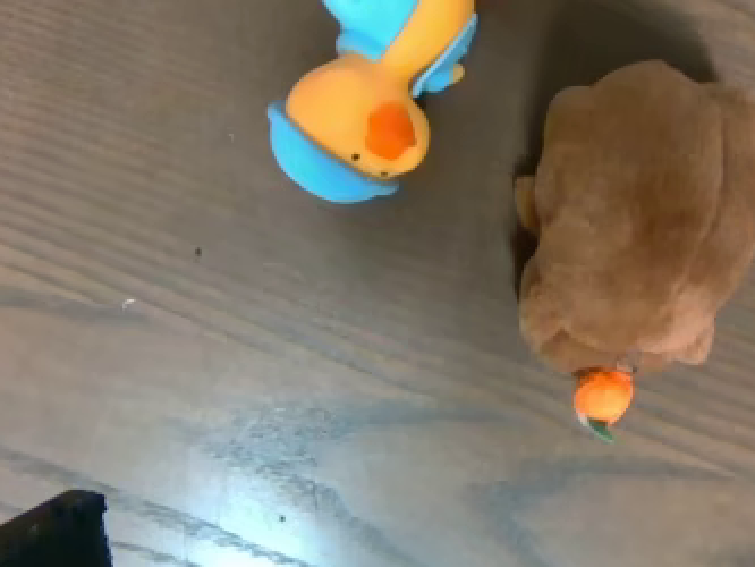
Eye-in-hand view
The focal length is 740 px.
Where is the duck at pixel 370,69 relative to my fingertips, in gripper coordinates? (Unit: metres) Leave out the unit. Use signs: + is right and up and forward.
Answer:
[-0.027, 0.023, 0.190]
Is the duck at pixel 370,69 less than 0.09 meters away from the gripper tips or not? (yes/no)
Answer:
No.
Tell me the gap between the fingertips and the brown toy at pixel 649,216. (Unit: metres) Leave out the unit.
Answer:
0.153
